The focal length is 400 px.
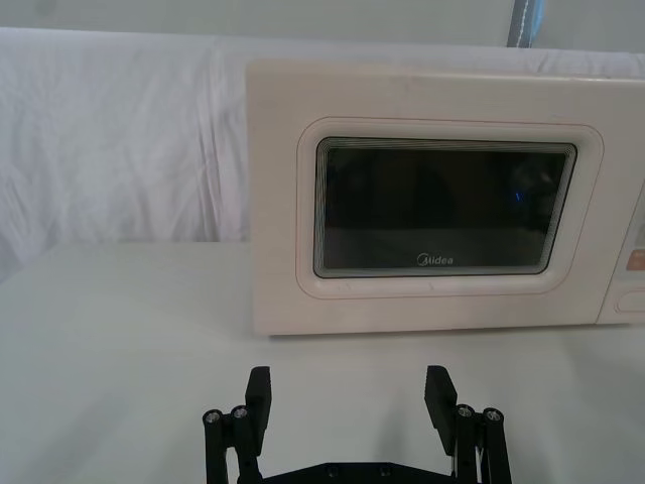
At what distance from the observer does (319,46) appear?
61.7cm

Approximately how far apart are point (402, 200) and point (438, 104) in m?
0.08

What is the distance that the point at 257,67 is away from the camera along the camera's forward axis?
285 millimetres

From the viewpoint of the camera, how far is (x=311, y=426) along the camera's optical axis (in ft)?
0.99

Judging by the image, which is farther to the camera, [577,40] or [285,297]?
[577,40]

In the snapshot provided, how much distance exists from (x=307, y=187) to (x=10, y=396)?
0.30 m

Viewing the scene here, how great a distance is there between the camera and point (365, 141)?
1.037 feet

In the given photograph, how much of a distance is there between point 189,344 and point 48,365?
122 millimetres

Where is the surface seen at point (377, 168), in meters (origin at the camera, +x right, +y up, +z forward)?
(0.043, 0.061, 0.328)

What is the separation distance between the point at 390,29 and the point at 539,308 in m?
0.69

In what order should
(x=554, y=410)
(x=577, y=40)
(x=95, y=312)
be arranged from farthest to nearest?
(x=577, y=40), (x=95, y=312), (x=554, y=410)

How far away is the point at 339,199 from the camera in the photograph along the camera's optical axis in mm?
335

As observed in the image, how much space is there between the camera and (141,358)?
370 millimetres

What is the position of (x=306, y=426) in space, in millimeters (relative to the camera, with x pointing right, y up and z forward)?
(-14, -139, 302)

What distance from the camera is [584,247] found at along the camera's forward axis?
37.8cm

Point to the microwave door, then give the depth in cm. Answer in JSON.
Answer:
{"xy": [443, 212], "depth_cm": 35.3}

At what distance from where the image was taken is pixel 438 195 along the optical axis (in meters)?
0.35

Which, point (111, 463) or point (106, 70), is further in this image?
point (106, 70)
